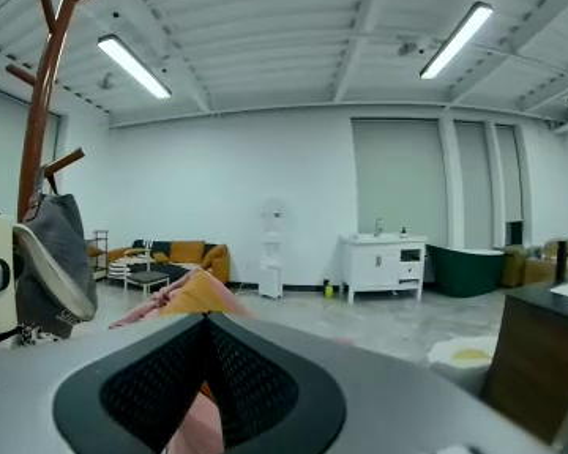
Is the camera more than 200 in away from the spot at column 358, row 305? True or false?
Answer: False
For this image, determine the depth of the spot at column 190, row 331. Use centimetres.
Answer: 8.8 cm
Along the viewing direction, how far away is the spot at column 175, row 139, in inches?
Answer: 127.6 in
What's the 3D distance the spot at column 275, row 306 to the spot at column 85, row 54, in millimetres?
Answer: 3625 mm
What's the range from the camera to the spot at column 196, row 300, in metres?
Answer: 0.589 m
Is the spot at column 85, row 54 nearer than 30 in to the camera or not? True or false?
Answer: False
